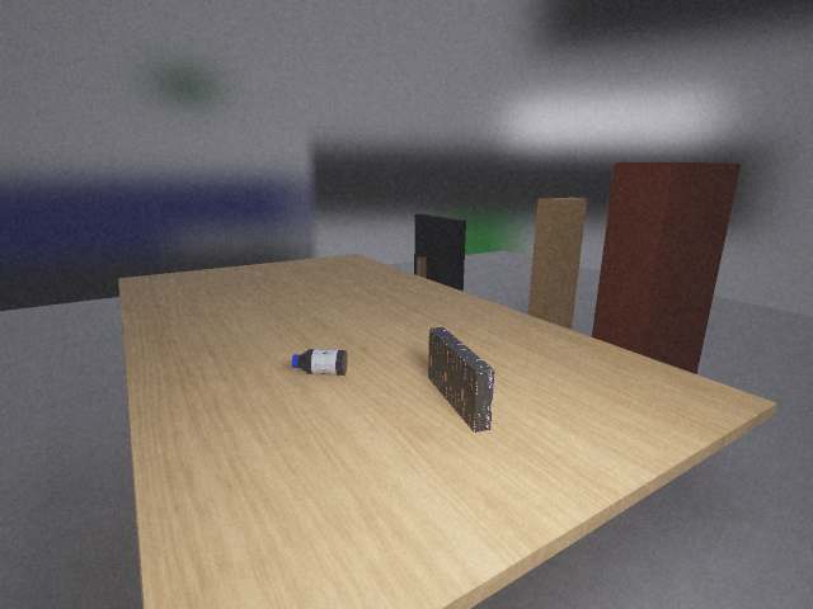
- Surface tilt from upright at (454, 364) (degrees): 0°
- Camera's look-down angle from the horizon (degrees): 17°
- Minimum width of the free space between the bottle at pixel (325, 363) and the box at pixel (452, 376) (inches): 7 inches
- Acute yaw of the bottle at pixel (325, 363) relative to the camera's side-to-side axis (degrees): 4°
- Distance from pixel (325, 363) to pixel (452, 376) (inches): 11 inches
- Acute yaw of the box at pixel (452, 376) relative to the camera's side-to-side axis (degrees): 72°
